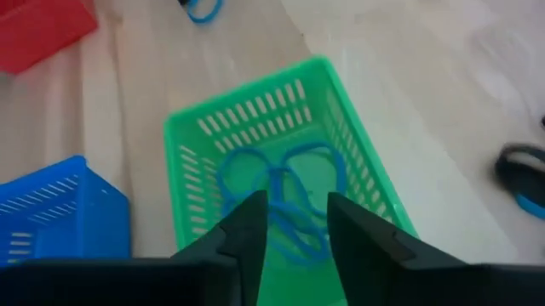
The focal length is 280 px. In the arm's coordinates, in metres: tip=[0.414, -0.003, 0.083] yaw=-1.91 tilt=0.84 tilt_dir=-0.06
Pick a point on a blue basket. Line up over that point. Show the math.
Blue basket: pixel (63, 208)
Going straight down, the gripper lands at: (327, 233)
Gap right in the image ~ -0.206 m
Gap up in the image ~ 0.023 m
Image right, in the arm's axes = (cos(yaw), sin(yaw)) = (cos(-1.91), sin(-1.91)) = (-0.333, -0.943)
Image up, in the arm's axes = (-sin(yaw), cos(yaw)) = (0.943, -0.333)
Move = gap right * image right + gap up * image up = -0.206 * (-0.333, -0.943) + 0.023 * (0.943, -0.333) = (0.090, 0.187) m
Goal = tip + move = (0.414, -0.003) + (0.090, 0.187) = (0.504, 0.184) m
Distance to move = sqrt(0.090**2 + 0.187**2) = 0.208 m
Lined up already (within 0.02 m)? 0.208 >= 0.02, so no
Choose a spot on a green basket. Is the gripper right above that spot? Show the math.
Green basket: pixel (286, 110)
Going straight down, the gripper lands at: (327, 233)
Gap right in the image ~ -0.020 m
Gap up in the image ~ 0.081 m
Image right, in the arm's axes = (cos(yaw), sin(yaw)) = (cos(-1.91), sin(-1.91)) = (-0.333, -0.943)
Image up, in the arm's axes = (-sin(yaw), cos(yaw)) = (0.943, -0.333)
Move = gap right * image right + gap up * image up = -0.020 * (-0.333, -0.943) + 0.081 * (0.943, -0.333) = (0.083, -0.008) m
Goal = tip + move = (0.414, -0.003) + (0.083, -0.008) = (0.497, -0.011) m
Distance to move = sqrt(0.083**2 + (-0.008)**2) = 0.083 m
Lined up (within 0.02 m)? 0.083 >= 0.02, so no
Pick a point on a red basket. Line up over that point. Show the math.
Red basket: pixel (43, 24)
Going straight down, the gripper lands at: (327, 233)
Gap right in the image ~ -0.290 m
Gap up in the image ~ 0.229 m
Image right, in the arm's axes = (cos(yaw), sin(yaw)) = (cos(-1.91), sin(-1.91)) = (-0.333, -0.943)
Image up, in the arm's axes = (-sin(yaw), cos(yaw)) = (0.943, -0.333)
Move = gap right * image right + gap up * image up = -0.290 * (-0.333, -0.943) + 0.229 * (0.943, -0.333) = (0.313, 0.197) m
Goal = tip + move = (0.414, -0.003) + (0.313, 0.197) = (0.727, 0.194) m
Distance to move = sqrt(0.313**2 + 0.197**2) = 0.370 m
Lined up already (within 0.02 m)? 0.370 >= 0.02, so no
